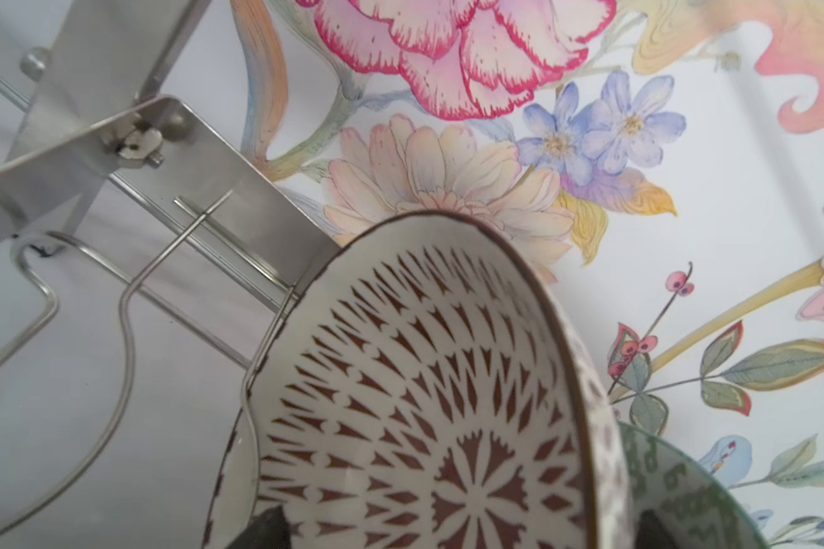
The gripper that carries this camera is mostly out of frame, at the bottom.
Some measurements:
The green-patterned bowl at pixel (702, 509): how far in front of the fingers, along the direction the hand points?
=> 1.8 centimetres
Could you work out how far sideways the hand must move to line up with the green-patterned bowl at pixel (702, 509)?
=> 7.0 centimetres right
